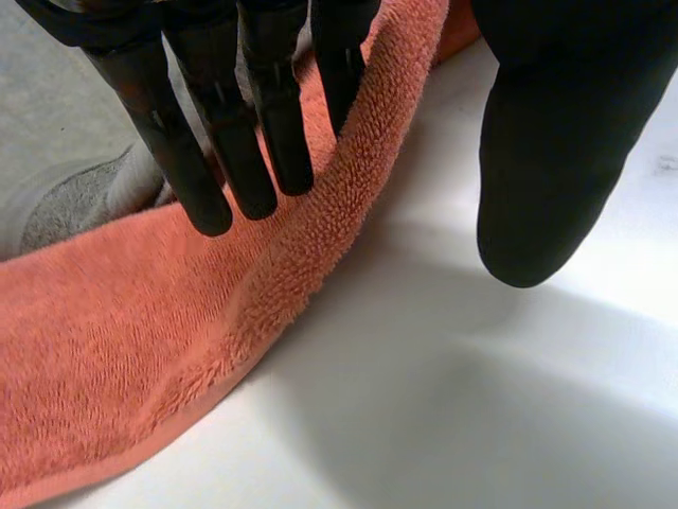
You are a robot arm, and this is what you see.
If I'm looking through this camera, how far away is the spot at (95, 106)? 59 cm
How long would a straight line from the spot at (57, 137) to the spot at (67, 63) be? 10 cm
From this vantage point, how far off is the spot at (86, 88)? 58 cm
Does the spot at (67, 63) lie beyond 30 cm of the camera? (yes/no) yes
